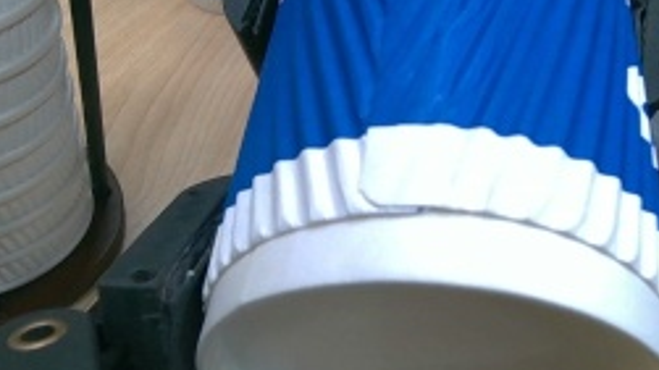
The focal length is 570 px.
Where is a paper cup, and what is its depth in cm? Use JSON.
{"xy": [442, 329], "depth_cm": 5.9}
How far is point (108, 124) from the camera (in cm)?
29.5
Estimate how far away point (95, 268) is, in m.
0.23
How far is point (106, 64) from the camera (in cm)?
32.7
